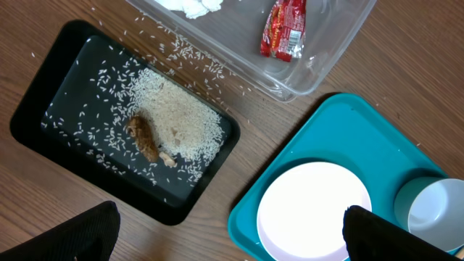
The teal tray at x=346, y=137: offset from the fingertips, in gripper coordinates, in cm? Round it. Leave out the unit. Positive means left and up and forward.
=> -18, -10, 27
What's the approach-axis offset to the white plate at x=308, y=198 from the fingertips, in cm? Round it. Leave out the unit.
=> 23
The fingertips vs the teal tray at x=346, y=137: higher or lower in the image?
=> lower
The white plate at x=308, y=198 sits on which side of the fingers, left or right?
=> right
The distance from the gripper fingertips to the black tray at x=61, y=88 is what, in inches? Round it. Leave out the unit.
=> 14
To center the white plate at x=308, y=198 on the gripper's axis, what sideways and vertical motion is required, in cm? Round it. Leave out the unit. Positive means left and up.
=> -12, -20
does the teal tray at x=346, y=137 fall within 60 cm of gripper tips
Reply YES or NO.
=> YES
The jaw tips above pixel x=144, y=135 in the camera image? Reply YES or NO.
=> NO
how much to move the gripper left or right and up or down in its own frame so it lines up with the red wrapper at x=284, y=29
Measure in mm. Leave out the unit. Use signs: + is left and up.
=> -70, 56
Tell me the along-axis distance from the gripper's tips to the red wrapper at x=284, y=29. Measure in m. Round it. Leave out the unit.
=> 0.28
